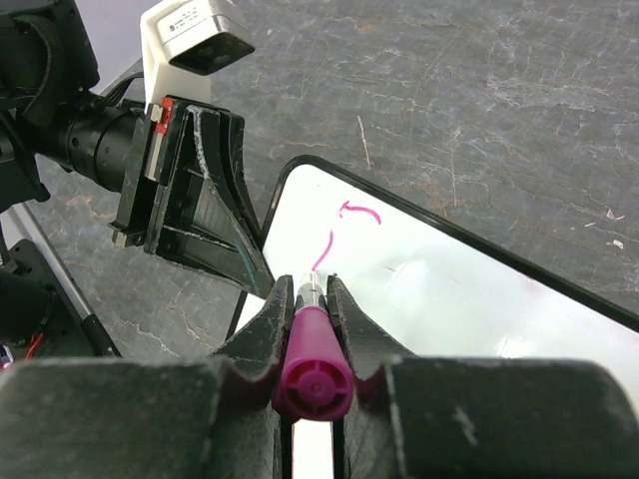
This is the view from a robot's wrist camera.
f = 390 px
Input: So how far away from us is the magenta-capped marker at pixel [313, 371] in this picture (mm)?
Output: 72 millimetres.
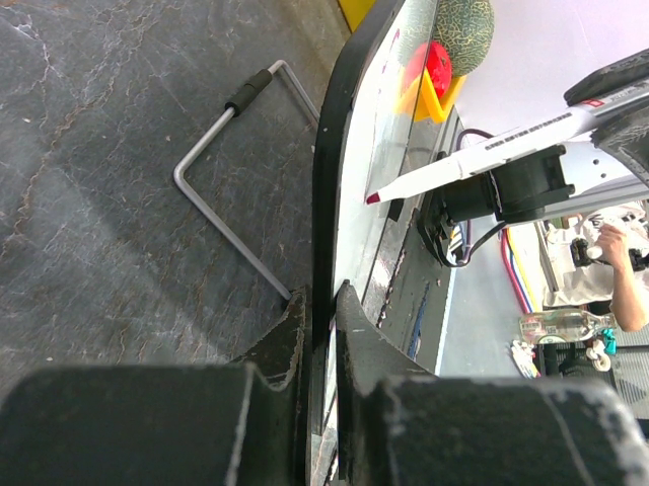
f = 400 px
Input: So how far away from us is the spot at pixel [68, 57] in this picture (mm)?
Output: 171 millimetres.
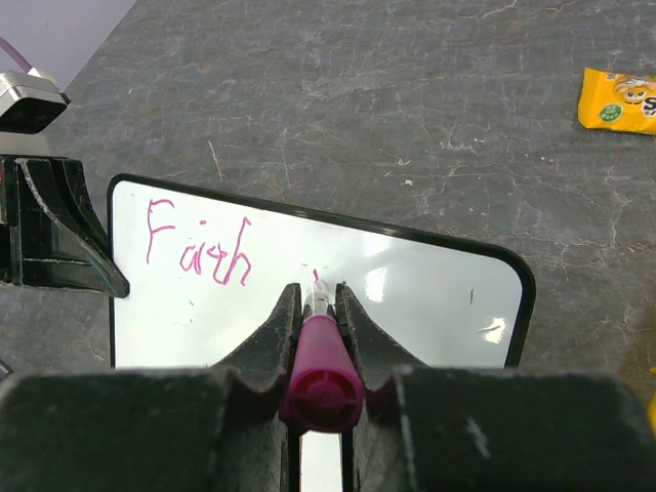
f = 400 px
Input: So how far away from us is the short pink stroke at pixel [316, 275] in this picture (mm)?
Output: 230 millimetres.
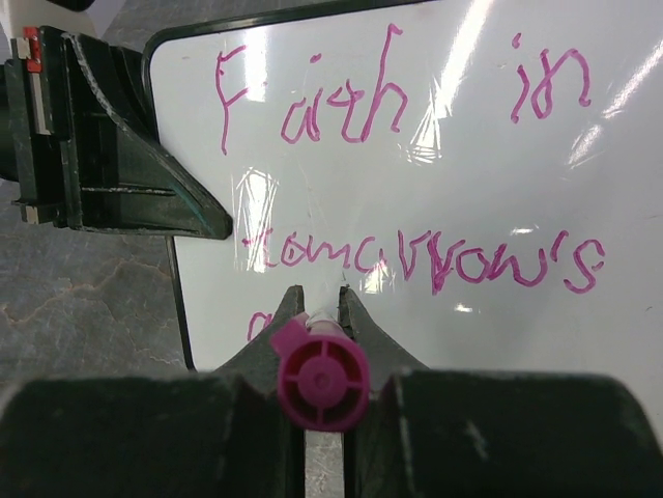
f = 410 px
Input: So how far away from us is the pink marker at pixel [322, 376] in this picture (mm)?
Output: 62 millimetres.
